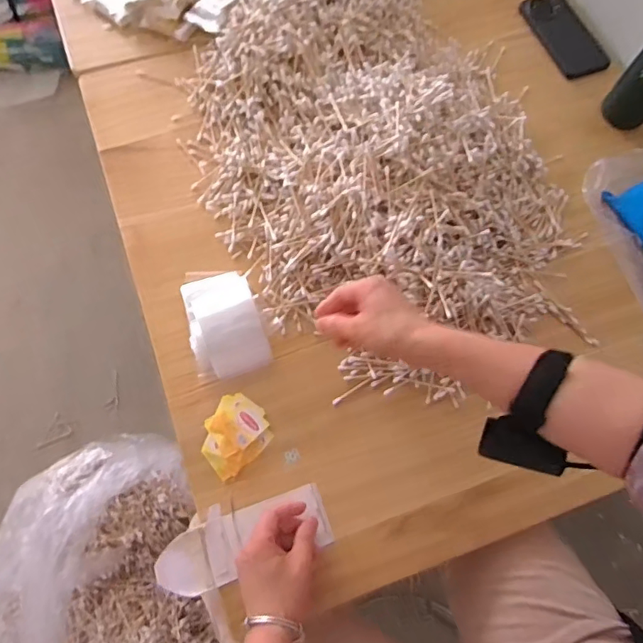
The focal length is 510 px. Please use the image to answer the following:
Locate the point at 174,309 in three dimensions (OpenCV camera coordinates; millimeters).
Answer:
(-170, -14, 589)

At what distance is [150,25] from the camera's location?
2.348 feet

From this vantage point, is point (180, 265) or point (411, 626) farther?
point (411, 626)

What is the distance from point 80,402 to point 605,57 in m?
1.033

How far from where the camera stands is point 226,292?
22.65 inches

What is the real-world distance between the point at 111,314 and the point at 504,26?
0.878 meters

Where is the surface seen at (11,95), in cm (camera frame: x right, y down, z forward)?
(-75.8, -55.2, 124.7)

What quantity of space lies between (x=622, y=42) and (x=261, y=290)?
58.5 cm

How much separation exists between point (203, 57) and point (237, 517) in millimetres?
591

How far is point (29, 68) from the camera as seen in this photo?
4.146 feet

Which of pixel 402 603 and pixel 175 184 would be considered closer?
pixel 175 184

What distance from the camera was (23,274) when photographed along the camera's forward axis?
3.607 ft

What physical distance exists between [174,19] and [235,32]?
0.116 m

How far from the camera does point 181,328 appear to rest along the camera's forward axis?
1.919 ft

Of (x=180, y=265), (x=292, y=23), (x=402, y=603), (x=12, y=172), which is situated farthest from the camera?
(x=12, y=172)

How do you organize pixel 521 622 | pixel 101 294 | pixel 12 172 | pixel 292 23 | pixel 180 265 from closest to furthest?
pixel 521 622 → pixel 180 265 → pixel 292 23 → pixel 101 294 → pixel 12 172

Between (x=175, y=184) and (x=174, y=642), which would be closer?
(x=175, y=184)

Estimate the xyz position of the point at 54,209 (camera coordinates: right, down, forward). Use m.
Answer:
(-0.615, -0.258, 1.170)

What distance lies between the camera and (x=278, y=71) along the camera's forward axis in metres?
0.657

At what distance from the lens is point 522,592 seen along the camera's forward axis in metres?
0.522

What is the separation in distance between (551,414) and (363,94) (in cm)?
43.4

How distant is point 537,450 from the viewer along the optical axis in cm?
40.7

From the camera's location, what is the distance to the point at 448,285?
22.04 inches
